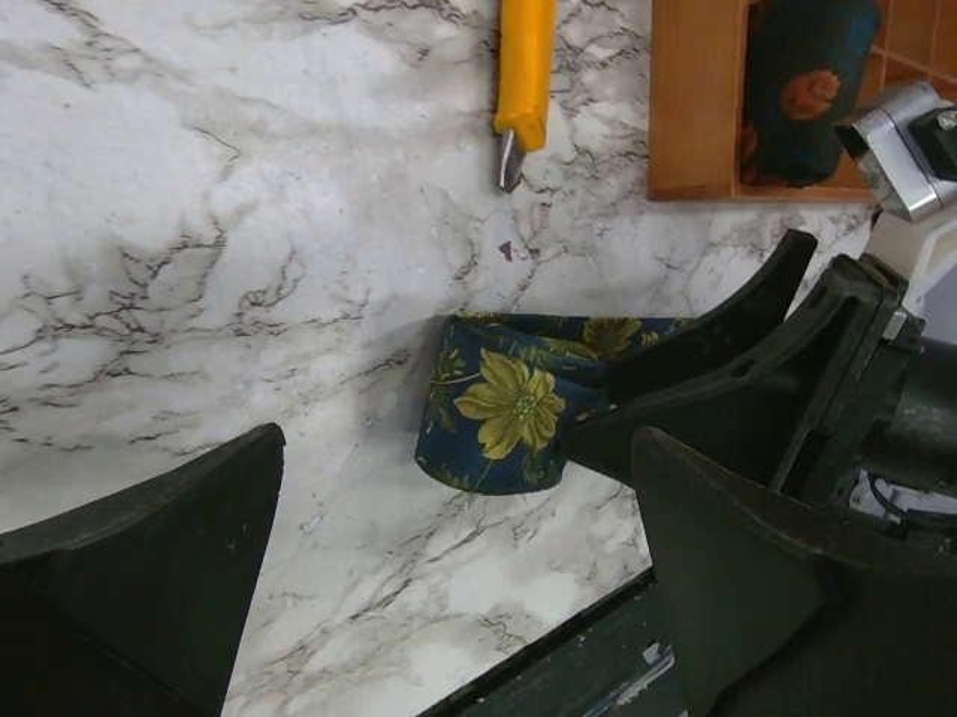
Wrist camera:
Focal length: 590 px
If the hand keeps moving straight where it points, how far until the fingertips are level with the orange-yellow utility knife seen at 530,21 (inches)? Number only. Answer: 6.5
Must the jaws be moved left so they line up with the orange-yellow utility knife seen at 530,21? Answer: No.
